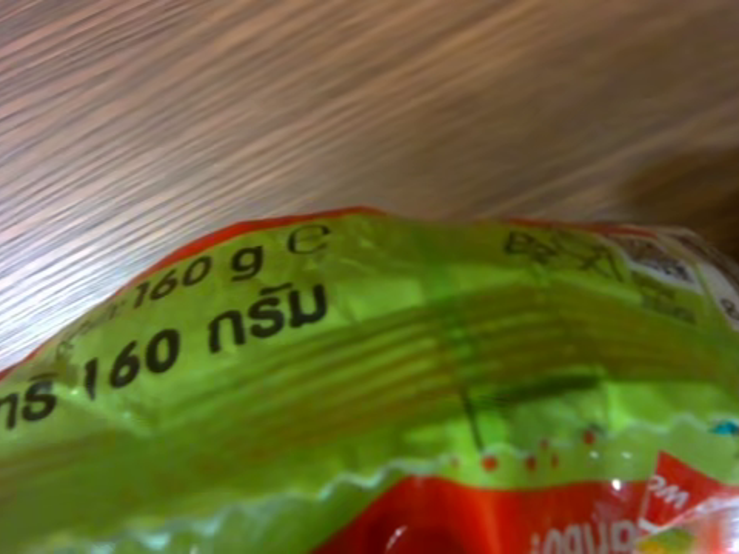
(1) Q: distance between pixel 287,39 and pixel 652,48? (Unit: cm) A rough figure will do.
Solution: Estimated: 10cm.
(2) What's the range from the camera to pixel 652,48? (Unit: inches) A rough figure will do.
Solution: Depth: 5in.
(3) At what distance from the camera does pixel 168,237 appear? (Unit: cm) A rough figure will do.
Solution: Depth: 16cm.
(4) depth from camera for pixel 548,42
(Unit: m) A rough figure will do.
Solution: Maybe 0.13m.
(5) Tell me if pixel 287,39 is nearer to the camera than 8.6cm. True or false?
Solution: false
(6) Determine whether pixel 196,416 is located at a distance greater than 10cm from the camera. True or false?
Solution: false
